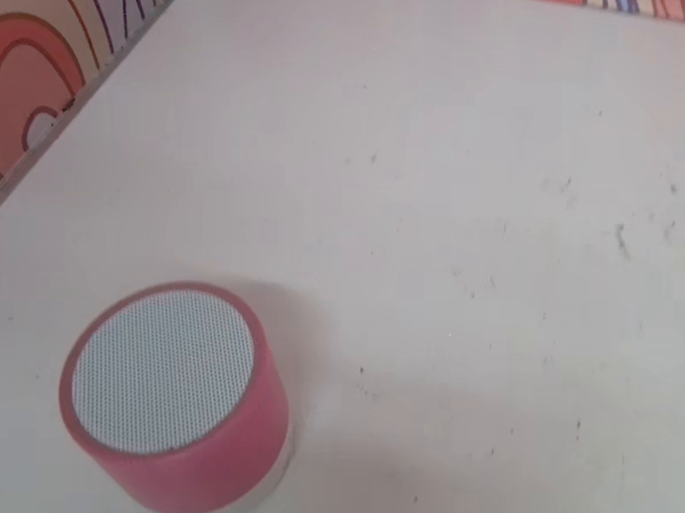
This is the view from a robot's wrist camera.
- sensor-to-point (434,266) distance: 28.0cm
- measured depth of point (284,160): 33.3cm
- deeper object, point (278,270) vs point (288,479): point (278,270)
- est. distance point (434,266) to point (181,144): 16.0cm
